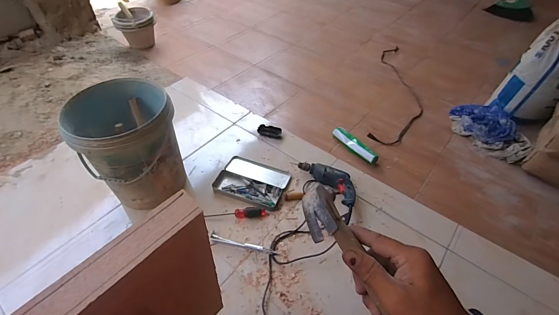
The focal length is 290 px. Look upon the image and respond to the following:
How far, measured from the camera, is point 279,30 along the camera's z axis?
2.353 m

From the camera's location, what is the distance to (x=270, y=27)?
7.758 ft

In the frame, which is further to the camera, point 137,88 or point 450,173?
point 450,173

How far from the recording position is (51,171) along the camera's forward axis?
1170 millimetres

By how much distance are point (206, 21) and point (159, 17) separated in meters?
0.378

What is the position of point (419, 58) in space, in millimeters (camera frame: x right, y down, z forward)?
(916, -644, 1911)

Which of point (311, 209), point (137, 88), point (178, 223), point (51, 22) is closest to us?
point (178, 223)

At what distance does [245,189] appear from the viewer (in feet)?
3.662

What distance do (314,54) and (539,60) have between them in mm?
1234

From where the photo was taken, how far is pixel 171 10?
245.0cm

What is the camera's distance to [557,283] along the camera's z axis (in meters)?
0.892

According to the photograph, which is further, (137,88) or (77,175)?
(77,175)

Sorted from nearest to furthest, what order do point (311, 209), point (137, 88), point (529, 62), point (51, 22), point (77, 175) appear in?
1. point (311, 209)
2. point (137, 88)
3. point (77, 175)
4. point (529, 62)
5. point (51, 22)

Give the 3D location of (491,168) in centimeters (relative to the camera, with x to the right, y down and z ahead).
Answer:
(93.4, 4.9, 129.1)

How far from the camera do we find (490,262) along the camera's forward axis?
37.13 inches

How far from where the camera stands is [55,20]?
1.803m

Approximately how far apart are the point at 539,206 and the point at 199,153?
4.643ft

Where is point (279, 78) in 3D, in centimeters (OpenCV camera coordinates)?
(-0.1, -46.7, 173.9)

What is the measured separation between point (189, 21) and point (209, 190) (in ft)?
5.853

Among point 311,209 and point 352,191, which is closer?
point 311,209

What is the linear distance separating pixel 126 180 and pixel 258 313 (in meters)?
0.566

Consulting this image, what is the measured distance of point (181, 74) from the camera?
5.843 feet

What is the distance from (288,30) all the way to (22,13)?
5.857 ft
